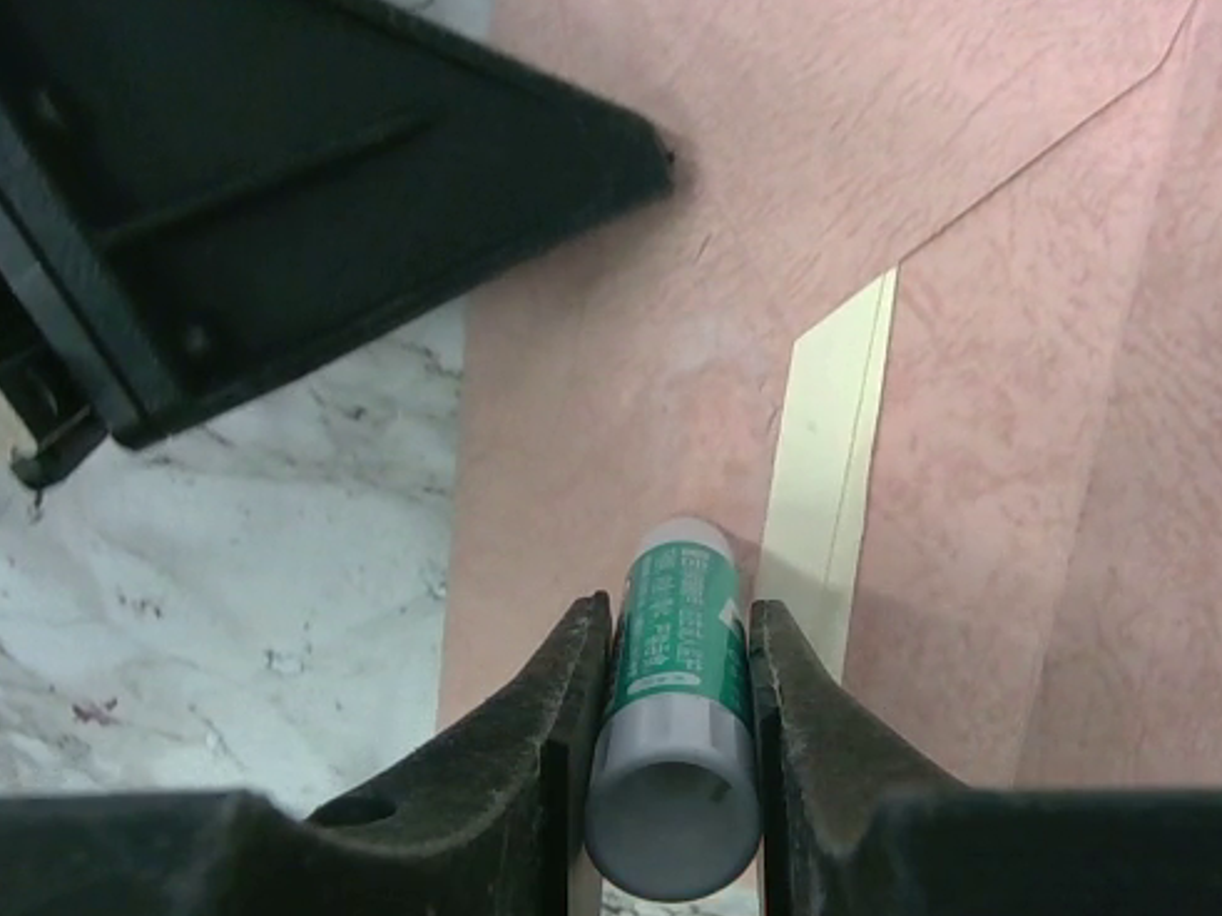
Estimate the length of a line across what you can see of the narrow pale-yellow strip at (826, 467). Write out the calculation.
Real size ≈ 1.6 cm
Opposite edges: (774, 460), (867, 474)
Size in the image = √((867 - 774)² + (474 - 460)²) = 94 px
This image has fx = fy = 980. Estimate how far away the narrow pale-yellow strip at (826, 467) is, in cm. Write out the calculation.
Distance = focal length × real size / size in the image = 980 × 1.6 / 94 = 16.7 cm
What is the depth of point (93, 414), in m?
0.129
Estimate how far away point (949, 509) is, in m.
0.162
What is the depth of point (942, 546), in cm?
16.3
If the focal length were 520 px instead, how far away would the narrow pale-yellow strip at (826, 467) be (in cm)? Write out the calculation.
Distance = focal length × real size / size in the image = 520 × 1.6 / 94 = 8.9 cm
